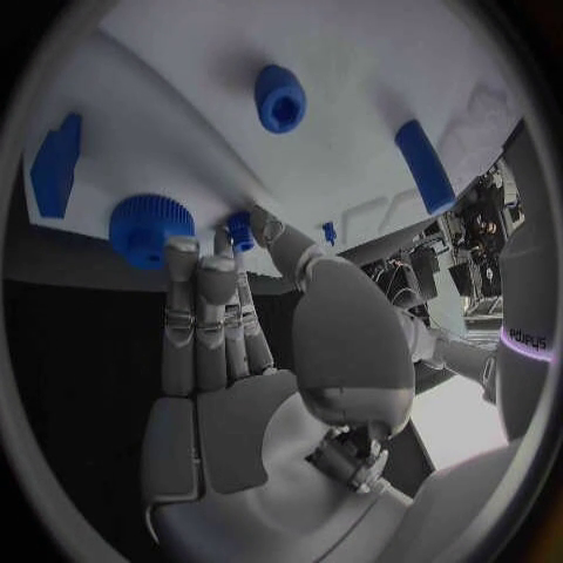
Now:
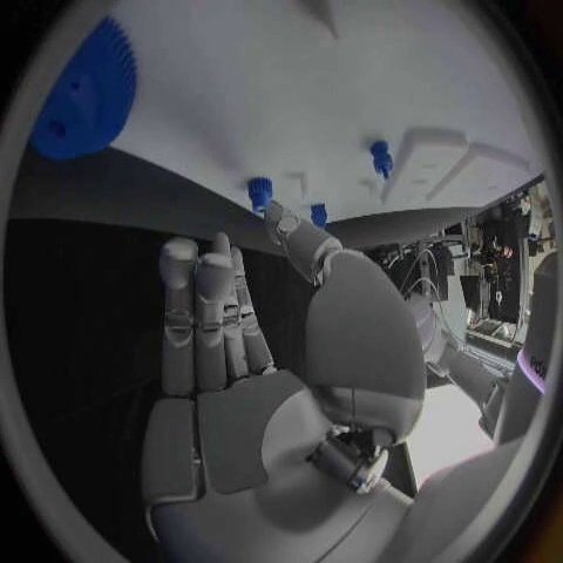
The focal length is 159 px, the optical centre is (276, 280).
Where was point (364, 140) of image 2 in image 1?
[316, 226]
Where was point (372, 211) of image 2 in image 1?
[340, 251]
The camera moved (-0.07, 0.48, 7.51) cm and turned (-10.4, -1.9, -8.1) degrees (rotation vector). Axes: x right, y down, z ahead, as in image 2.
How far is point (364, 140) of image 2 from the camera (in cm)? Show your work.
Same point in image 1: (316, 226)
Lens distortion: too large to triangulate
Depth ≈ 8.1 cm
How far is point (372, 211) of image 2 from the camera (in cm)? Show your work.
Same point in image 1: (340, 251)
Lens distortion: too large to triangulate
Depth ≈ 21.5 cm
